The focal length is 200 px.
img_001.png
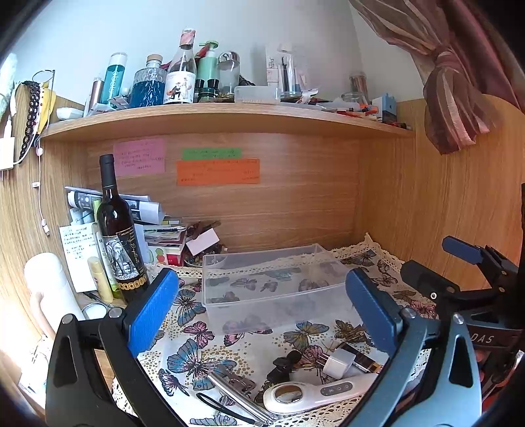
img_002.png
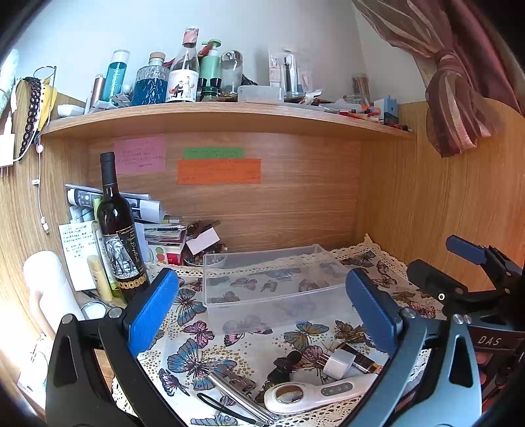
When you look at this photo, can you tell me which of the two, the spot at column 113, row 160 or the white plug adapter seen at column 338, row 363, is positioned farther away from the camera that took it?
the spot at column 113, row 160
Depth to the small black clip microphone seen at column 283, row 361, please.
around 8.2 inches
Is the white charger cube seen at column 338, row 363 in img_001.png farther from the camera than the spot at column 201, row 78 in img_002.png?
no
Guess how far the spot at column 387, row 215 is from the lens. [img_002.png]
around 18.3 inches
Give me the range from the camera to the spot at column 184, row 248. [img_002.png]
around 17.2 inches
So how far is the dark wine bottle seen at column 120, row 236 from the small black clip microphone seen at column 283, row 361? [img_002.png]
around 12.2 inches
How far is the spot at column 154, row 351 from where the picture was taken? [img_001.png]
around 8.4 inches
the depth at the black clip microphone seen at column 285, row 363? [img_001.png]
around 8.0 inches
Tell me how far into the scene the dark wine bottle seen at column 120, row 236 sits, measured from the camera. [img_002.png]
around 10.7 inches
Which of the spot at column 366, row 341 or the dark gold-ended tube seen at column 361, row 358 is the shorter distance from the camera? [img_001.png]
the dark gold-ended tube seen at column 361, row 358
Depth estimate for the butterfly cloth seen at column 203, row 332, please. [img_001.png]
around 10.8 inches
